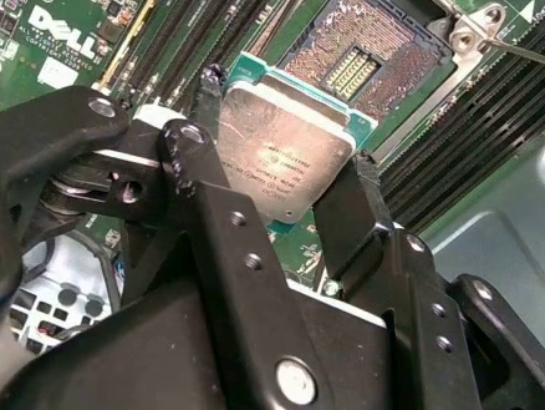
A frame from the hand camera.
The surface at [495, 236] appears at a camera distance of 22.0 cm.
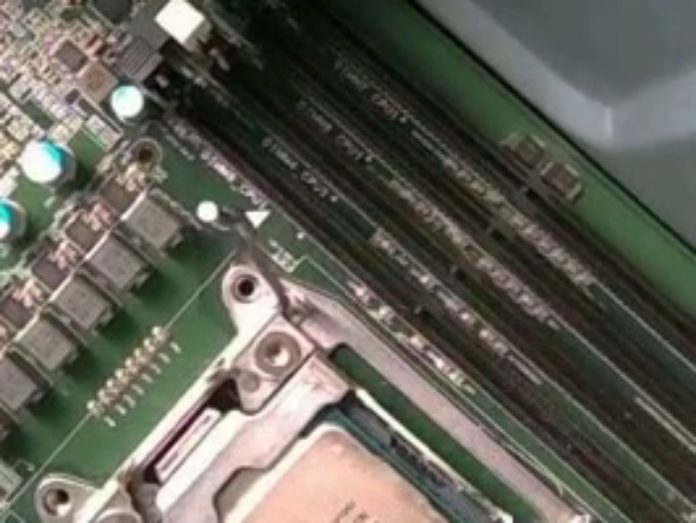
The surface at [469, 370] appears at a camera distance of 19.9 cm.
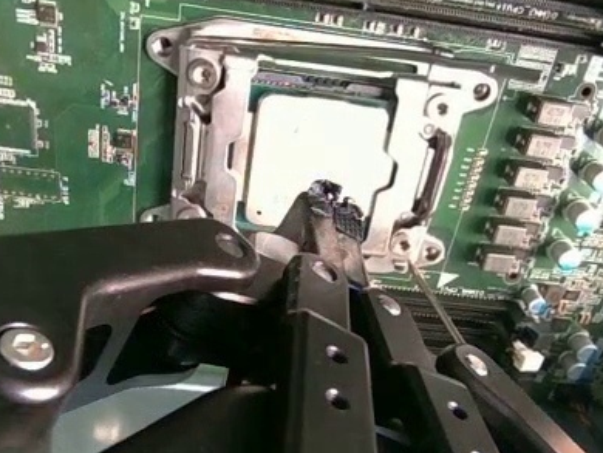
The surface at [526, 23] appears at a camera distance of 17.5 cm.
